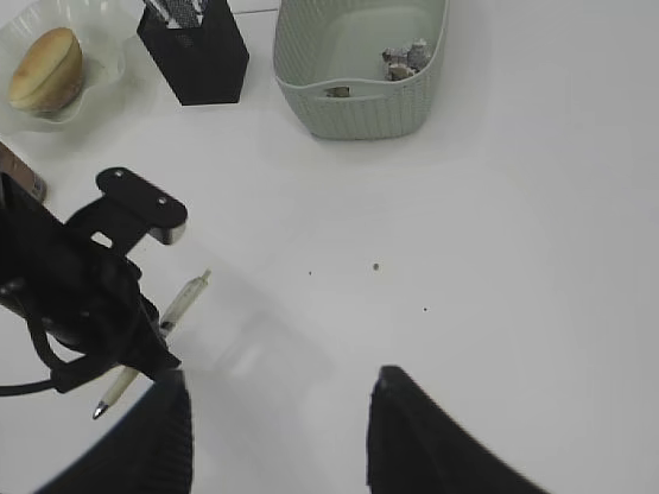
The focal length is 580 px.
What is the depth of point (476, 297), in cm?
48.6
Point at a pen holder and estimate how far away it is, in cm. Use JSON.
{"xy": [201, 59], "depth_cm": 60.1}
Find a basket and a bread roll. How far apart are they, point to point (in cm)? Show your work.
Basket: at (330, 42), depth ≈ 65.2 cm
Bread roll: at (48, 77), depth ≈ 67.8 cm
Difference in the image plane ≈ 32.6 cm
Depth difference = 67.8 − 65.2 = 2.6 cm
Distance = √(difference in the image plane² + depth difference²) = √(32.6² + 2.6²) = 32.7 cm
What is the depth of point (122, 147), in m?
0.671
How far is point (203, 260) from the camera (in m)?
0.574
